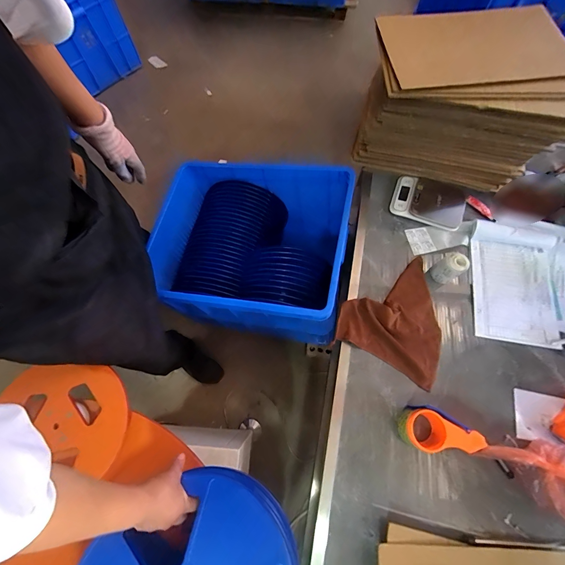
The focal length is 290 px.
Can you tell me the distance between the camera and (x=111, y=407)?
1.934ft

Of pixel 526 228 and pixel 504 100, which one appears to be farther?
pixel 526 228

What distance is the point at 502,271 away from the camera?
2.574 ft

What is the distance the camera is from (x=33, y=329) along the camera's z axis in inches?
17.29

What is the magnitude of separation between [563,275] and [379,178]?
1.813 ft

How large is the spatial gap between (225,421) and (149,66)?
82.32 inches

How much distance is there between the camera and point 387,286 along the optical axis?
75.0cm

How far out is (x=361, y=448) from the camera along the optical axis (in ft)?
2.088

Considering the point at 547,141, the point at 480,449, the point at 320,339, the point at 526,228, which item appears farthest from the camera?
the point at 320,339

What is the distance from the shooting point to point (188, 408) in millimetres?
1091

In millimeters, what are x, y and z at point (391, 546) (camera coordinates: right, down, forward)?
(203, 490, 532)

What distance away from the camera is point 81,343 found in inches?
20.98

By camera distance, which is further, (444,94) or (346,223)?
(346,223)

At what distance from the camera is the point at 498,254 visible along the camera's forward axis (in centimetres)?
79.5

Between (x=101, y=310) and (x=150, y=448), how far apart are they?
0.293 m

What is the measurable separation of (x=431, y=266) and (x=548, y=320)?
315mm

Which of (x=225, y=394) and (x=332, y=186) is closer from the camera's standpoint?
(x=332, y=186)

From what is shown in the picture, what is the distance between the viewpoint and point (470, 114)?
2.177 ft

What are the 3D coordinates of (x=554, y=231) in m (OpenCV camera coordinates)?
(0.737, -0.139, 0.778)

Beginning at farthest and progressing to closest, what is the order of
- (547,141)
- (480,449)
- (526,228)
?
(526,228)
(547,141)
(480,449)

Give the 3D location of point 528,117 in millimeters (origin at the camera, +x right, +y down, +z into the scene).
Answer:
(523, -351, 611)

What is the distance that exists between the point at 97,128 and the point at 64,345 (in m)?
0.383

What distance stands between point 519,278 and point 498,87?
471mm
